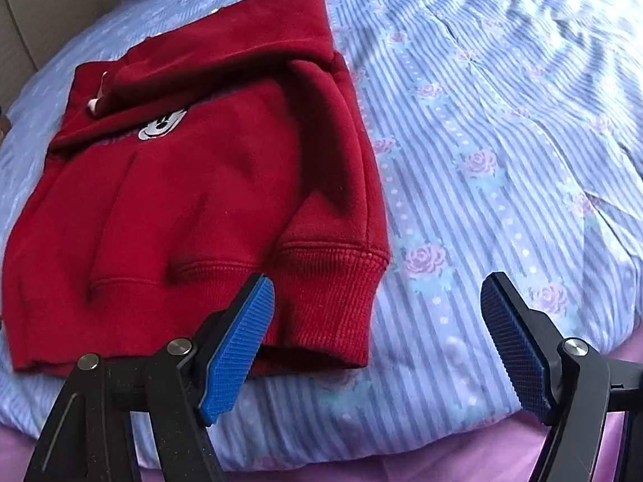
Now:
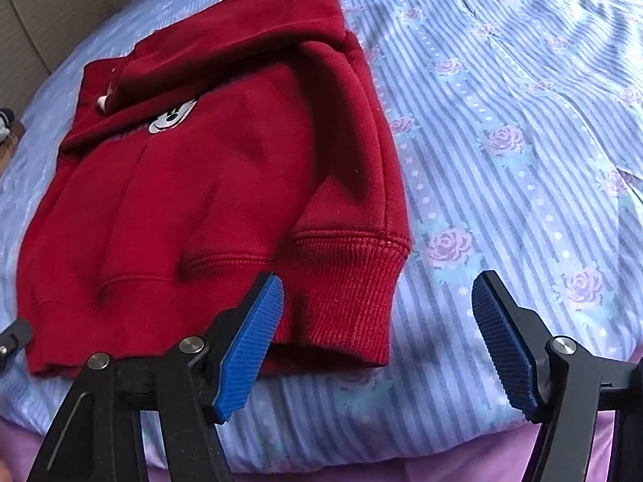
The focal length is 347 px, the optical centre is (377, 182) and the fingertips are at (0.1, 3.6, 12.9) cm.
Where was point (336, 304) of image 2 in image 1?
[321, 309]
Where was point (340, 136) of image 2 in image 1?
[326, 154]
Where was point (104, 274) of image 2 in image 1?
[94, 275]
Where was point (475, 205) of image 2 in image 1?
[449, 222]
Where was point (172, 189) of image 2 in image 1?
[163, 196]
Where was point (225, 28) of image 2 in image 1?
[217, 42]
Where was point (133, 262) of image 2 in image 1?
[124, 265]
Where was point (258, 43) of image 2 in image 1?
[249, 58]
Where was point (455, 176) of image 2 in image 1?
[432, 196]
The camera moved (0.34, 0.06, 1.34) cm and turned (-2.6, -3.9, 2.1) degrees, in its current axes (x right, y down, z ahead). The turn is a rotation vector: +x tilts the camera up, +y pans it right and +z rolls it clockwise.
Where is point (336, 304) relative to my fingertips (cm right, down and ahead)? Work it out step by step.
In image 1: (321, 309)
Lens distortion: too large to triangulate
Depth by eye: about 12.5 cm
Right of the camera: about -1.5 cm
Down from the camera: about 4.6 cm
From the fingertips = (right, down, depth) - fingertips = (-1.5, 4.6, 12.5) - (0.1, 3.6, 12.9) = (-1.6, 1.0, -0.4) cm
Between the fingers? yes
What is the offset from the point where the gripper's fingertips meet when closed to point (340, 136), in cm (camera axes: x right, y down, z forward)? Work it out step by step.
In image 1: (326, 154)
Lens distortion: small
Corrected for the turn = (326, 154) rotated by (2.6, 3.9, -2.1) degrees = (348, 140)
Parallax in x = 348 - 340 = 8 px, too small to triangulate
Depth by eye: about 18.5 cm
Right of the camera = (x - centre x) * depth / focal length = (340 - 377) * 18.5 / 347 = -2.0 cm
Down from the camera = (y - centre y) * depth / focal length = (136 - 182) * 18.5 / 347 = -2.5 cm
From the fingertips = (right, down, depth) - fingertips = (-2.0, -2.5, 18.5) - (0.1, 3.6, 12.9) = (-2.1, -6.1, 5.6) cm
Between the fingers? no
